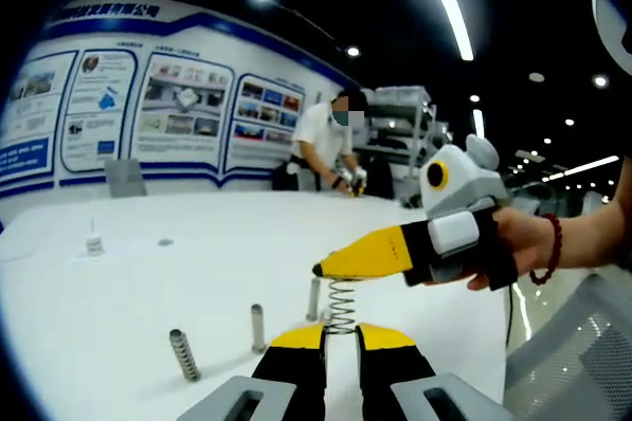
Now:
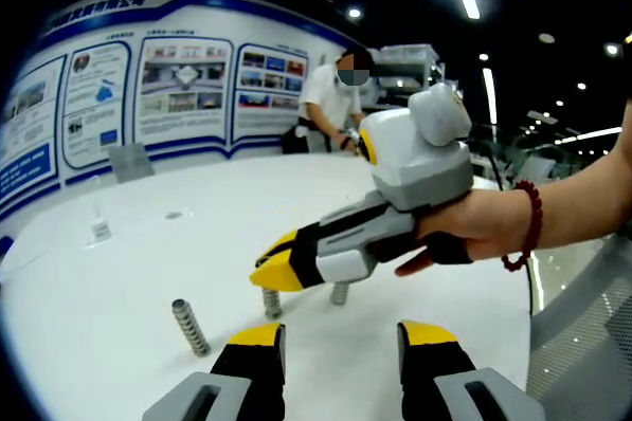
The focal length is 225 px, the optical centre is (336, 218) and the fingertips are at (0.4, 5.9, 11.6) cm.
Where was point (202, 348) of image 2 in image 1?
[193, 374]
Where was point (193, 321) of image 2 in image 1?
[187, 349]
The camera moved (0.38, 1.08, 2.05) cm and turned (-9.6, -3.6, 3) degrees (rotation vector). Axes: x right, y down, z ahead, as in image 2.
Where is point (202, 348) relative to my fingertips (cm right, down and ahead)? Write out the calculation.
Match in image 1: (193, 374)
Lens distortion: too large to triangulate
Depth by eye ≈ 14.0 cm
Right of the camera ≈ -11.2 cm
Down from the camera ≈ 10.9 cm
Offset = (right, down, depth) − fingertips = (-11.2, 10.9, 14.0) − (0.4, 5.9, 11.6) = (-11.6, 5.0, 2.4) cm
If I closed now, would that point be between the fingertips? no
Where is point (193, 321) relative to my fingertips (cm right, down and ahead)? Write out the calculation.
Match in image 1: (187, 349)
Lens distortion: too large to triangulate
Depth by eye ≈ 13.2 cm
Right of the camera ≈ -10.9 cm
Down from the camera ≈ 7.8 cm
Offset = (right, down, depth) − fingertips = (-10.9, 7.8, 13.2) − (0.4, 5.9, 11.6) = (-11.3, 1.9, 1.6) cm
If I closed now, would that point be between the fingertips? no
